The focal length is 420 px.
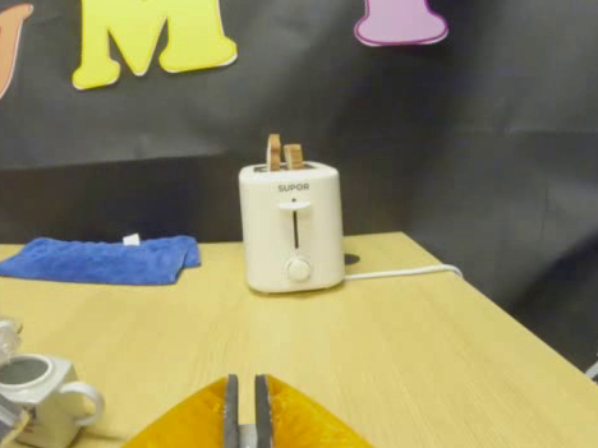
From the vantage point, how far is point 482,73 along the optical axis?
0.588 meters

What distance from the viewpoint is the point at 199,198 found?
2.367ft

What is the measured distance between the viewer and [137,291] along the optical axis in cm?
51.6

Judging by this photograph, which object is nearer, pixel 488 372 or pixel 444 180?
pixel 488 372

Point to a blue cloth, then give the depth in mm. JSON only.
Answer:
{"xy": [99, 258], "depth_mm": 600}

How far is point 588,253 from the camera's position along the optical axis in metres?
0.553

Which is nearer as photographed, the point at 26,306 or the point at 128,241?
the point at 26,306

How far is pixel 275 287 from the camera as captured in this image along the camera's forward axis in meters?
0.492

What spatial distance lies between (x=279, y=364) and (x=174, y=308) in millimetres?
187

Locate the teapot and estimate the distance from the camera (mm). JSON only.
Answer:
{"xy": [41, 395], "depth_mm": 180}

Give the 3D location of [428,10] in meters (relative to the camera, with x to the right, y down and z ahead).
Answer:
(0.224, -0.387, 0.555)

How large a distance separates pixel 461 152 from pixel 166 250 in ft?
1.743

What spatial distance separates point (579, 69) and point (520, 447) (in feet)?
2.159

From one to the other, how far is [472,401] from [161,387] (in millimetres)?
239

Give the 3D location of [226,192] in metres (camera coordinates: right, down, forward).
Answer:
(-0.128, -0.064, 0.715)

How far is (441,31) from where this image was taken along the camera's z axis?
22.20 inches

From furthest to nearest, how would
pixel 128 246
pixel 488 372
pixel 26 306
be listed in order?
pixel 128 246, pixel 26 306, pixel 488 372

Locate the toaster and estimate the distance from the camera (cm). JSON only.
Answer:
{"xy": [293, 224], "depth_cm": 47.3}

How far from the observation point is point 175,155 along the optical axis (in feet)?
2.287

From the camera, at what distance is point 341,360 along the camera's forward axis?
0.333 m
